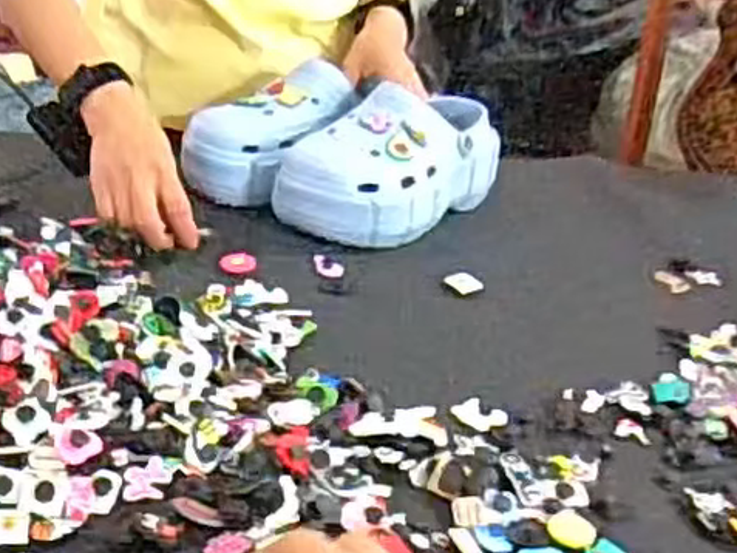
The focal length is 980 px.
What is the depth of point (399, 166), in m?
0.849
